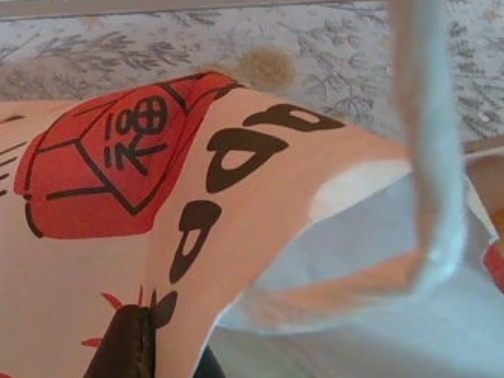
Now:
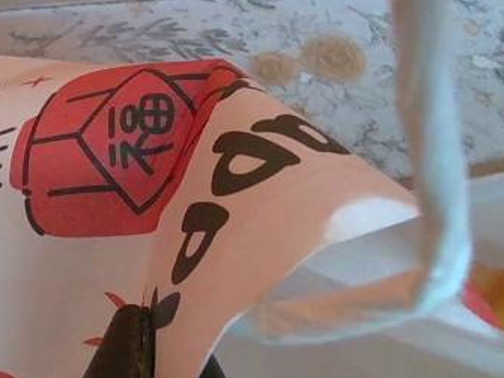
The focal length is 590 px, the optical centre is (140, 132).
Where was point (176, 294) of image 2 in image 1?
on the gripper
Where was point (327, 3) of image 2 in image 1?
[260, 20]
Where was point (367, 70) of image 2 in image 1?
[296, 79]
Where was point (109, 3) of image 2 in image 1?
[63, 18]
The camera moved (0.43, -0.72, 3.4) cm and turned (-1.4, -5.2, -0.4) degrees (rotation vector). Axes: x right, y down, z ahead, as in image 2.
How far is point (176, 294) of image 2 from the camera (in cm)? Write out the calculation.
In image 1: it moves with the camera, so can't triangulate
Depth by eye: about 9.3 cm
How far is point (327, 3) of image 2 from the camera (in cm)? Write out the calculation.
In image 1: (260, 20)
Lens distortion: small
Without the rotation = (260, 20) rotated by (1.4, 5.2, 0.4) degrees = (319, 3)
Shift in x = 319 - 327 = -8 px, too small to triangulate
Depth by eye: about 39.5 cm
